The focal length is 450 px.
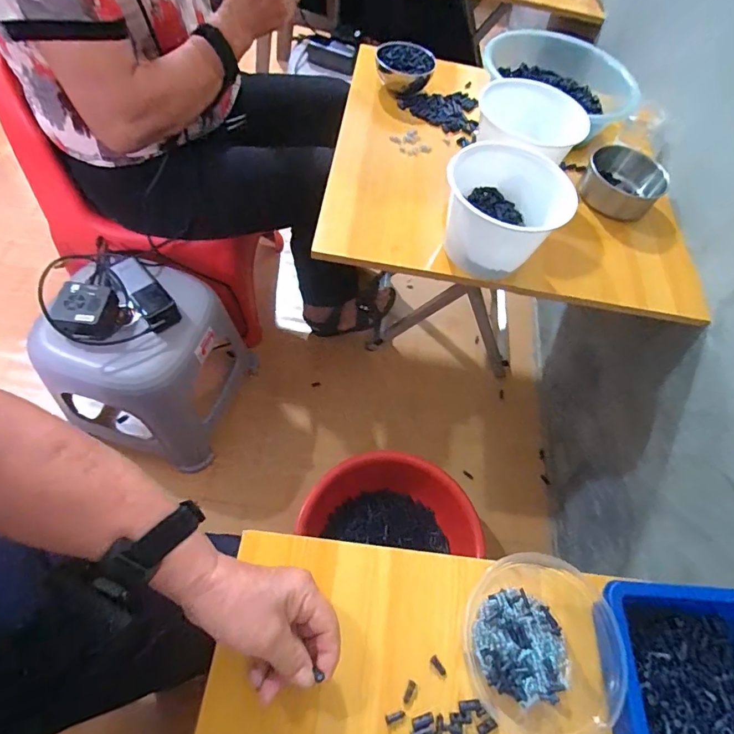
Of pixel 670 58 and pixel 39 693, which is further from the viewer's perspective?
pixel 670 58

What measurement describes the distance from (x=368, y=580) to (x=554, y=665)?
179 millimetres

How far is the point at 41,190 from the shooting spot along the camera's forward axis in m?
0.859

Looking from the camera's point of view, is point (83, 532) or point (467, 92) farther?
point (467, 92)

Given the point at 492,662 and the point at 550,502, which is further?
the point at 550,502

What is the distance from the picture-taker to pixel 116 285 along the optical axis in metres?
0.780

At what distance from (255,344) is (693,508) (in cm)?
93.3

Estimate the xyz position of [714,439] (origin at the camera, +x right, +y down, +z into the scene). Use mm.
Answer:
(500, 104, 627)

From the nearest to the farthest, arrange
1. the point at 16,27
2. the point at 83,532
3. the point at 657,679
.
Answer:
the point at 83,532, the point at 657,679, the point at 16,27

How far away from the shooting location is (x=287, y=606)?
13.50 inches

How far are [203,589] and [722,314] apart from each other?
74.8 centimetres

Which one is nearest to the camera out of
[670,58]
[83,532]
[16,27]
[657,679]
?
[83,532]

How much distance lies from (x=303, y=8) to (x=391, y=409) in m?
1.277

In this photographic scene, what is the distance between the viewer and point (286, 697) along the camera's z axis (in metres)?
0.376

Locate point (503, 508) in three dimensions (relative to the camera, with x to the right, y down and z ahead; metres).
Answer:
(0.307, 0.318, 0.986)

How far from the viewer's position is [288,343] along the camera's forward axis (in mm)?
1162

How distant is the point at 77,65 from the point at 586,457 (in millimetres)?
1124

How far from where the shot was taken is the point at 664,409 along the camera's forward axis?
2.405 ft

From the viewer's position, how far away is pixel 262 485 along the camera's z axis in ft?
3.108

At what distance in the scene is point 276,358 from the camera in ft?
3.699

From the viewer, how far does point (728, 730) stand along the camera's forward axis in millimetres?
369

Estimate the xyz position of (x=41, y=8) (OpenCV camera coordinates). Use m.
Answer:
(-0.391, -0.430, 0.551)

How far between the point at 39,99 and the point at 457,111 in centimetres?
70.1
